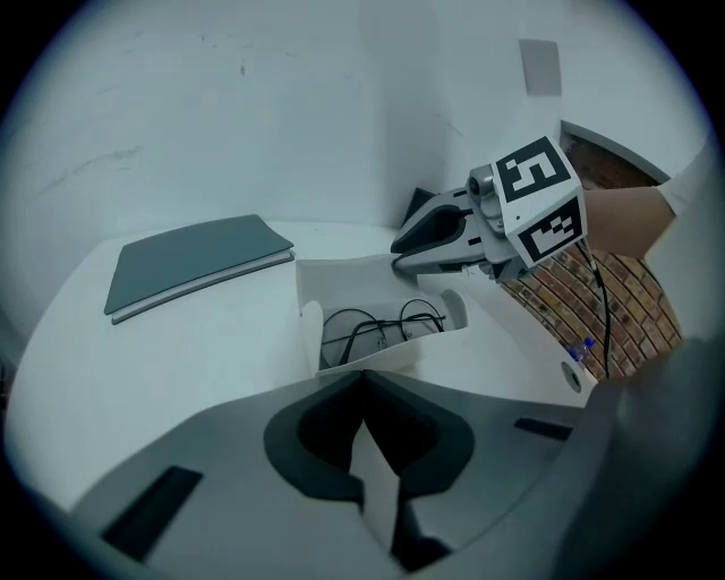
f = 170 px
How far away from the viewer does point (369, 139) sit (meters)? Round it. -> About 0.28 m from the camera.
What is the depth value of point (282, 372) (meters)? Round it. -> About 0.11 m.
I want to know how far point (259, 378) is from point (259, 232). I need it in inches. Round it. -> Close to 8 in.
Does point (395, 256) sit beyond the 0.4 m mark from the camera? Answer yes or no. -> no
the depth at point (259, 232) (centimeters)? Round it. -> About 22 cm.
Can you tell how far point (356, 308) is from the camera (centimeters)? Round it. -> Maybe 17 cm.
